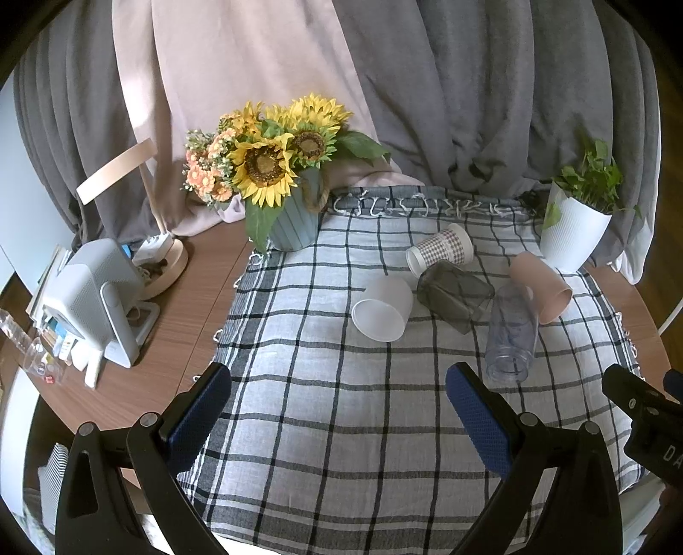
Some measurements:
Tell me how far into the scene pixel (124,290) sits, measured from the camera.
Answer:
33.0cm.
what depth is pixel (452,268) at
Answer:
That's 34.8cm.
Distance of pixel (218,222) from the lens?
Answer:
The depth is 62.4cm.
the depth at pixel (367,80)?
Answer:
I'd estimate 41.0cm.
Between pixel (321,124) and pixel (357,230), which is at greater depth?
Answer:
Pixel (357,230) is further away.
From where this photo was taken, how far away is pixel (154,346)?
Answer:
That's 37.3cm.
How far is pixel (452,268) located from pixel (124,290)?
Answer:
51.9cm or so.
